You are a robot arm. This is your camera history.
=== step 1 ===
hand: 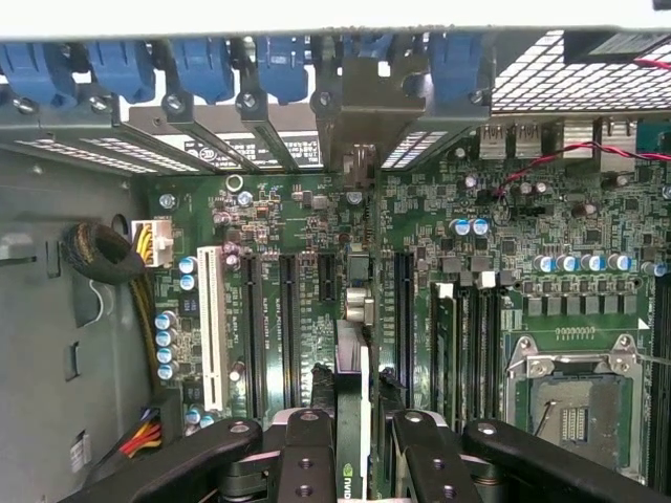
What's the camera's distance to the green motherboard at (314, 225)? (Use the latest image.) 221 millimeters
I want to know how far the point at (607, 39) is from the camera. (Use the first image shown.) 80 millimeters
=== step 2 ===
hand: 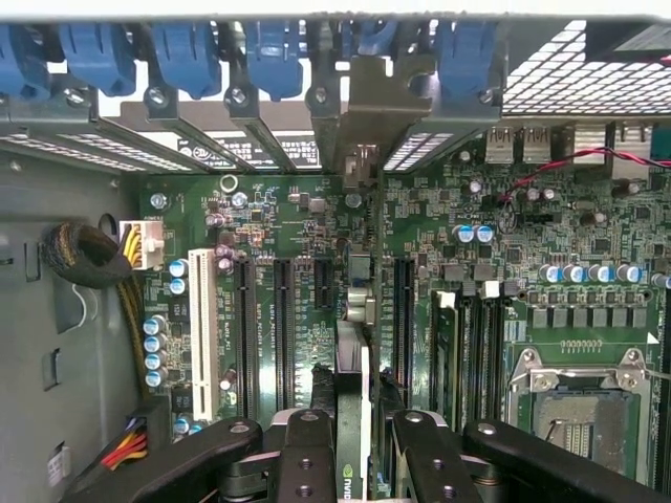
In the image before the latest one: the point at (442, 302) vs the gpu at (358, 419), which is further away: the point at (442, 302)
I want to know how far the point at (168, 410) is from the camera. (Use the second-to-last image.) 212 millimeters
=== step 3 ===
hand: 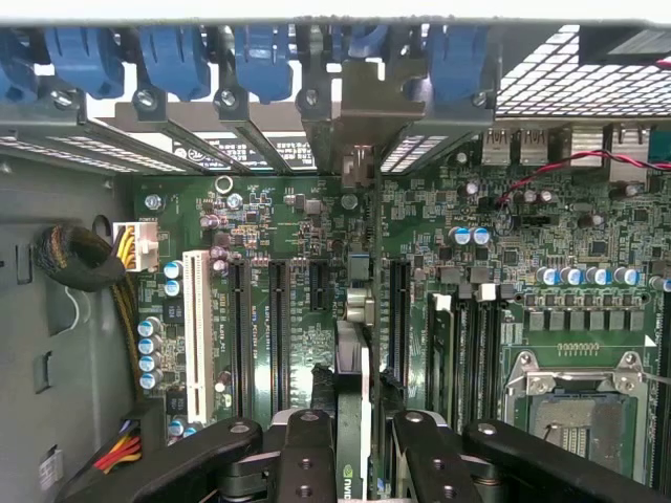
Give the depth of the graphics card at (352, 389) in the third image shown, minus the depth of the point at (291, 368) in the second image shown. -81 millimeters
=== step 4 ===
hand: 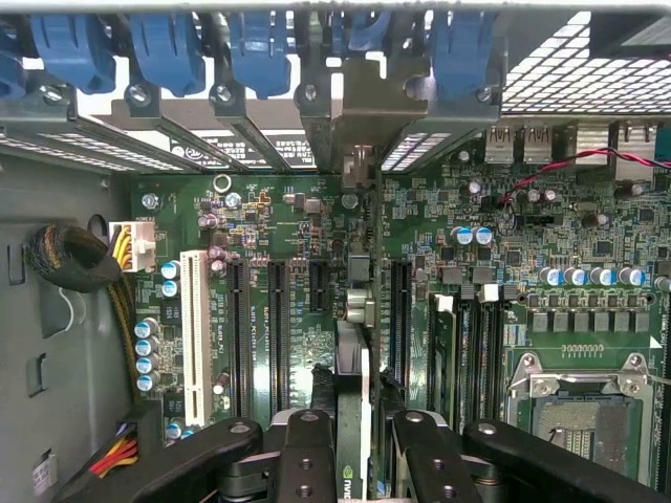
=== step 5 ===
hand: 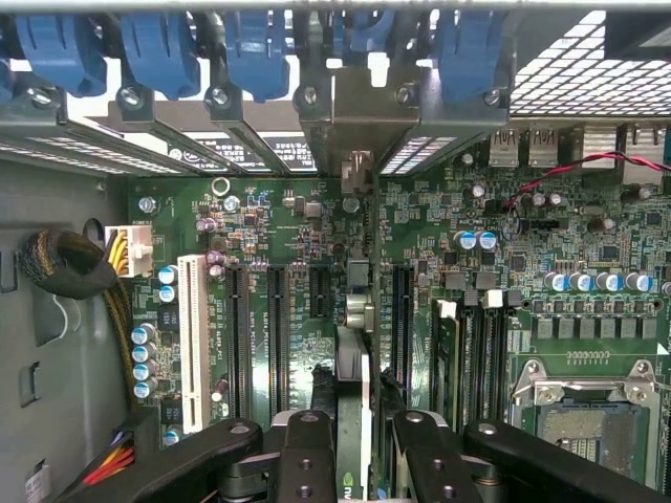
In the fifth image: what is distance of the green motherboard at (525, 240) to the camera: 203 millimeters
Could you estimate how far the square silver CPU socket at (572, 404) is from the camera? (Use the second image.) 217 millimeters
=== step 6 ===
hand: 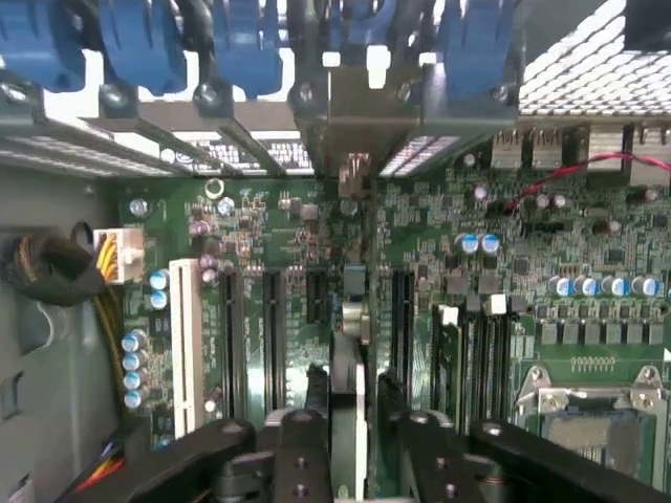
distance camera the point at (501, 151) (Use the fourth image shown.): 189 millimeters
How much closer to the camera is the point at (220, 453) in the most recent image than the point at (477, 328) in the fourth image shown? 119 millimeters
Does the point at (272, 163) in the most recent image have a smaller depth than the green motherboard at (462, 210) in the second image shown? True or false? true
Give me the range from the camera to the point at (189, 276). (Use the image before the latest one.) 194 millimeters
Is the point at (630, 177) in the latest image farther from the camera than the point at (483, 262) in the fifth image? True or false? false
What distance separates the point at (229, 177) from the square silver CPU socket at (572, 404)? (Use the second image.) 215 millimeters
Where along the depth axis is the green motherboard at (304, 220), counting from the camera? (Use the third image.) 211 millimeters
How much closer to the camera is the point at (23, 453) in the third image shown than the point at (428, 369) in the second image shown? 69 millimeters
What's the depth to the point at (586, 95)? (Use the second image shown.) 146 millimeters
